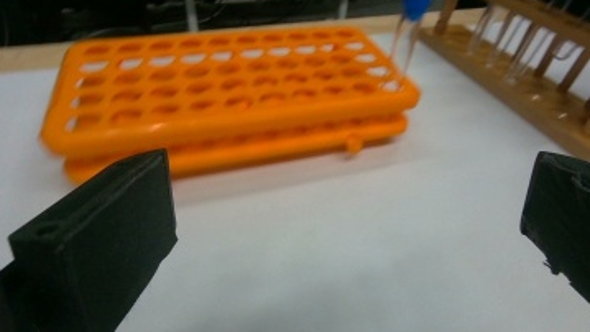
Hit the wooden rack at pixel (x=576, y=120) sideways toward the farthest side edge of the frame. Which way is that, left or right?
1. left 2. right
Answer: 1.
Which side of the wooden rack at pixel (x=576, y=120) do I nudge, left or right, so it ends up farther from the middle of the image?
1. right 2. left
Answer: 2.
